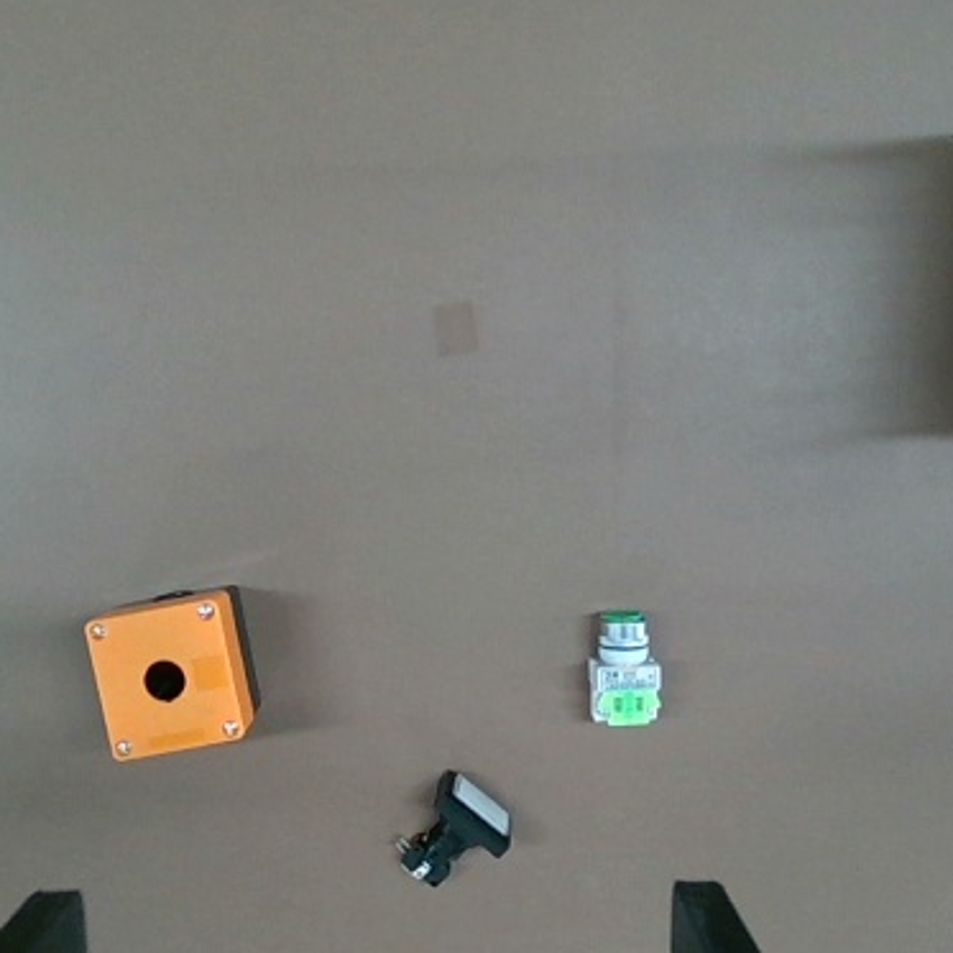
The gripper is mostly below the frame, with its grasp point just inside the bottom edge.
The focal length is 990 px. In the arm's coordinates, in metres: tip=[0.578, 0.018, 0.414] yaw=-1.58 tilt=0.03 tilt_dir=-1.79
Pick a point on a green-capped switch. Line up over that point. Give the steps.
Green-capped switch: at (624, 668)
Where the gripper would land: (413, 574)
Error right in the picture ≈ 0.119 m
Error up in the picture ≈ -0.053 m
Picture right, in the arm's axes = (cos(yaw), sin(yaw)) = (cos(-1.58), sin(-1.58)) = (-0.009, -1.000)
Picture up, in the arm's axes = (-sin(yaw), cos(yaw)) = (1.000, -0.009)
Move = error right × picture right + error up × picture up = 0.119 × (-0.009, -1.000) + (-0.053) × (1.000, -0.009) = (-0.054, -0.119) m
New position = tip + move = (0.578, 0.018) + (-0.054, -0.119) = (0.524, -0.101) m
Distance to move = √((-0.054)² + (-0.119)²) = 0.131 m
Lined up before moving (within 0.02 m)? 0.131 ≥ 0.02, so no
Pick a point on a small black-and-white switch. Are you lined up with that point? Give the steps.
Small black-and-white switch: at (461, 826)
Where the gripper would land: (413, 574)
Error right in the picture ≈ 0.025 m
Error up in the picture ≈ -0.142 m
Picture right, in the arm's axes = (cos(yaw), sin(yaw)) = (cos(-1.58), sin(-1.58)) = (-0.009, -1.000)
Picture up, in the arm's axes = (-sin(yaw), cos(yaw)) = (1.000, -0.009)
Move = error right × picture right + error up × picture up = 0.025 × (-0.009, -1.000) + (-0.142) × (1.000, -0.009) = (-0.142, -0.024) m
New position = tip + move = (0.578, 0.018) + (-0.142, -0.024) = (0.436, -0.006) m
Distance to move = √((-0.142)² + (-0.024)²) = 0.144 m
Lined up (within 0.02 m)? 0.144 ≥ 0.02, so no
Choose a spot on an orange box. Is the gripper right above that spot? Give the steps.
Orange box: at (164, 673)
Where the gripper would land: (413, 574)
Error right in the picture ≈ -0.132 m
Error up in the picture ≈ -0.043 m
Picture right, in the arm's axes = (cos(yaw), sin(yaw)) = (cos(-1.58), sin(-1.58)) = (-0.009, -1.000)
Picture up, in the arm's axes = (-sin(yaw), cos(yaw)) = (1.000, -0.009)
Move = error right × picture right + error up × picture up = -0.132 × (-0.009, -1.000) + (-0.043) × (1.000, -0.009) = (-0.042, 0.132) m
New position = tip + move = (0.578, 0.018) + (-0.042, 0.132) = (0.536, 0.150) m
Distance to move = √((-0.042)² + 0.132²) = 0.139 m
Lined up (within 0.02 m)? 0.139 ≥ 0.02, so no
